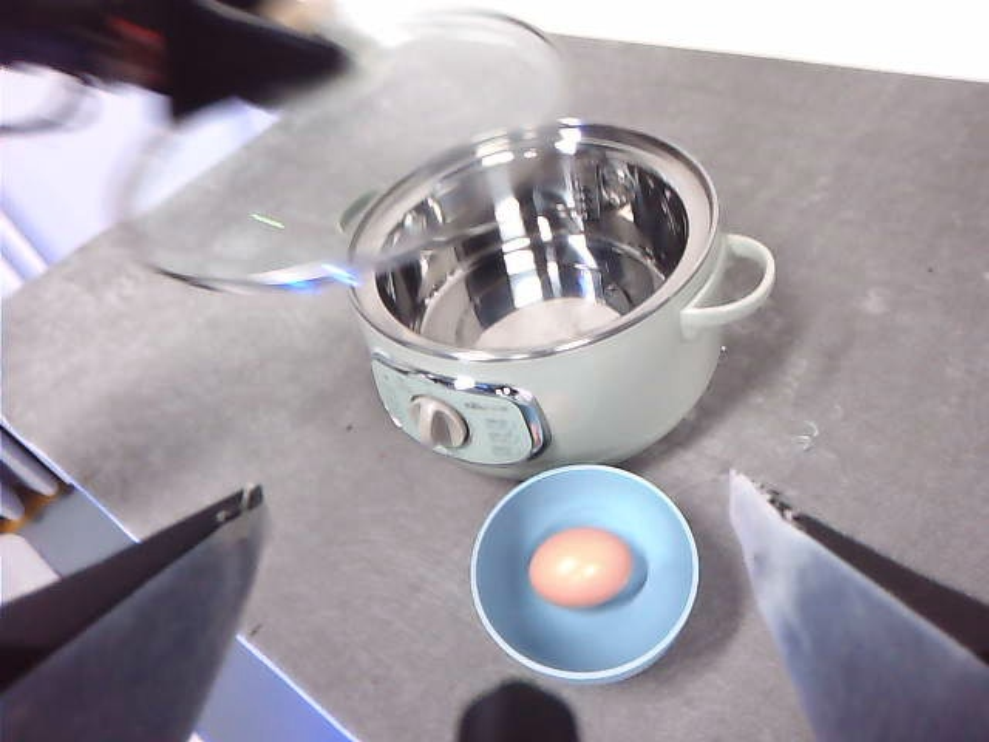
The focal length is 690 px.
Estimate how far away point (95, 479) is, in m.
0.552
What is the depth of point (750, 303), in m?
0.378
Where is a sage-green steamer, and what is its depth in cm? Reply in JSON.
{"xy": [618, 402], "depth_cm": 39.8}
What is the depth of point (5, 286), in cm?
134.7
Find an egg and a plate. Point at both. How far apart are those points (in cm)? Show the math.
Egg: pixel (583, 568), depth: about 38.3 cm
Plate: pixel (495, 594), depth: about 38.7 cm
Offset across the image: about 5.1 cm
Depth offset = 38.7 - 38.3 = 0.4 cm
Distance = sqrt(offset across the image^2 + depth offset^2) = sqrt(5.1^2 + 0.4^2) = 5.1 cm
